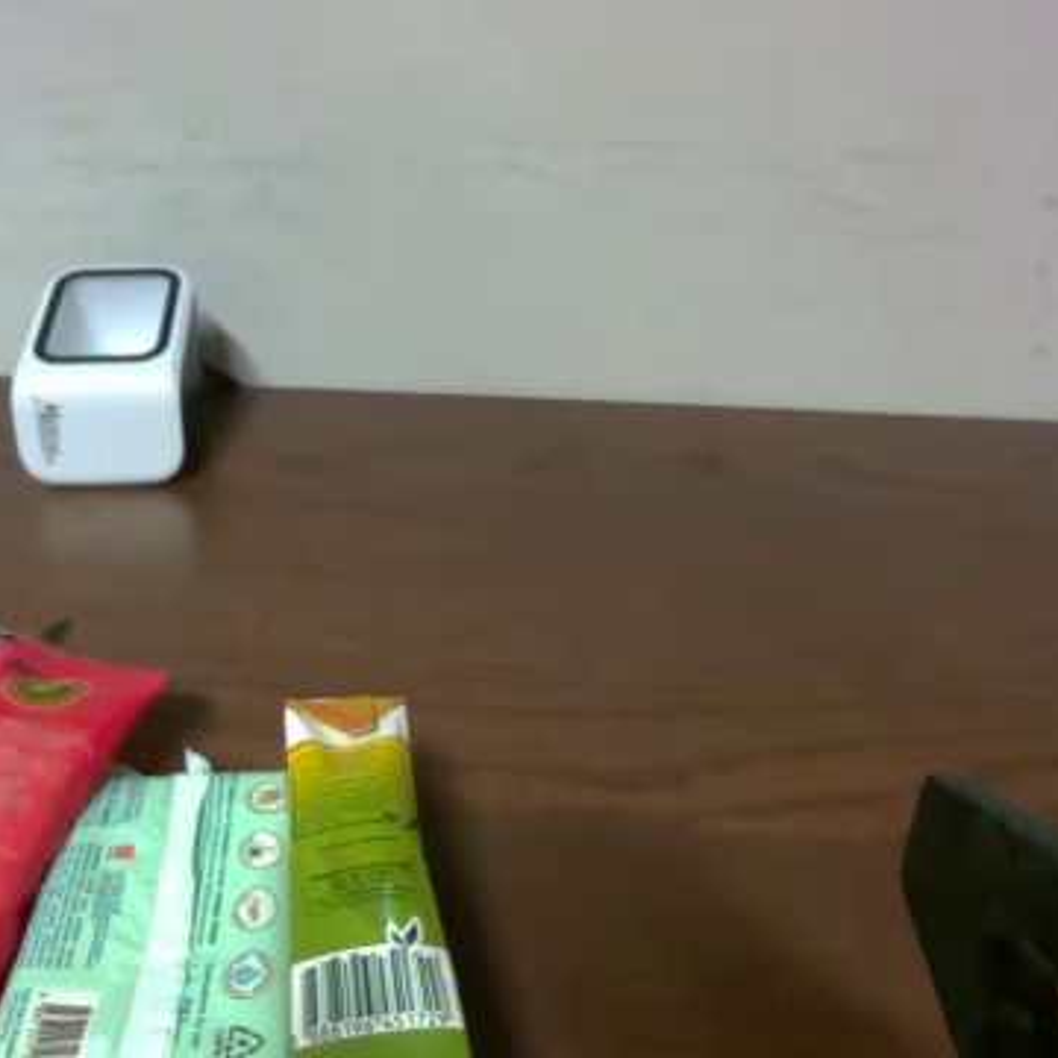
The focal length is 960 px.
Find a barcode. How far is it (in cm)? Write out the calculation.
Position in the image: (368, 988)
Endpoints: (293, 1001), (453, 982)
Span in the image = √((453 - 293)² + (1001 - 982)²) = 161 px
True span ≈ 3.4 cm
Depth = focal length · true span / span in the image = 960 · 3.4 / 161 = 20.3 cm
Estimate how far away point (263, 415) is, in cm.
59.4
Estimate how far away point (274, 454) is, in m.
0.55
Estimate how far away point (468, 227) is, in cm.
56.9
